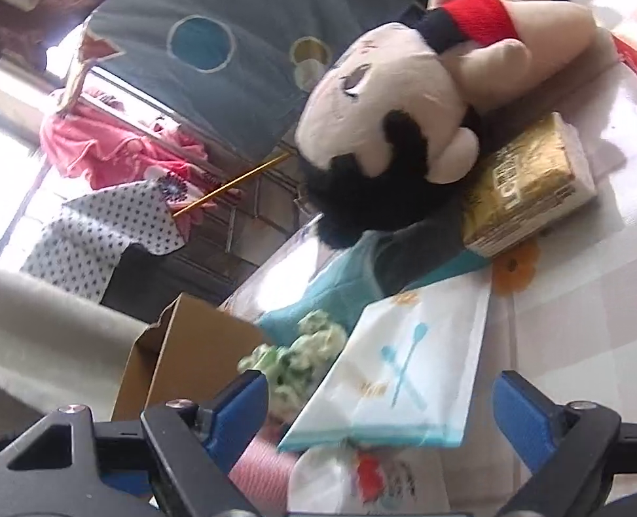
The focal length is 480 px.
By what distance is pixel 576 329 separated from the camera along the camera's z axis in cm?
20.4

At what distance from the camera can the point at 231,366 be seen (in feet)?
1.481

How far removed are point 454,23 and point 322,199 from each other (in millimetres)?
142

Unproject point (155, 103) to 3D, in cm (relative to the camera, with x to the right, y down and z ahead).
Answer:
(-61.3, -57.0, 169.5)

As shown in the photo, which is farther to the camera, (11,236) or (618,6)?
(11,236)

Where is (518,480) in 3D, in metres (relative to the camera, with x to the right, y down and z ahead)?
(0.089, 0.102, 0.195)

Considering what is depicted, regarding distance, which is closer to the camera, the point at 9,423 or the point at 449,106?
the point at 449,106

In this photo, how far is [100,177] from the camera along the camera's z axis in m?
1.813

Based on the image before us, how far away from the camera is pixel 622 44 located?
186mm

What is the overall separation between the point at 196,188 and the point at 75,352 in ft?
3.571

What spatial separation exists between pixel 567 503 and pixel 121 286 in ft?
4.505

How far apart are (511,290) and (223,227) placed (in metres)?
1.752

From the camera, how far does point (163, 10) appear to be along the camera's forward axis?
1.370m

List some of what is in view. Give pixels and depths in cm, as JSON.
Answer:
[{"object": "checked tablecloth", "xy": [600, 324], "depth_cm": 19.3}, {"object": "gold packet", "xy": [528, 194], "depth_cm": 23.0}, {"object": "white napkin pack", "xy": [404, 370], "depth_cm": 21.0}, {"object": "doll", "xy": [391, 128], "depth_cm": 27.1}]

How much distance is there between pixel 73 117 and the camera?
177.8 cm

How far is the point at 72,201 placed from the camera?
131.9 centimetres

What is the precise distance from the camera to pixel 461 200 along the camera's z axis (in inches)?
10.92

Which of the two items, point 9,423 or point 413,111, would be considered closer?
point 413,111
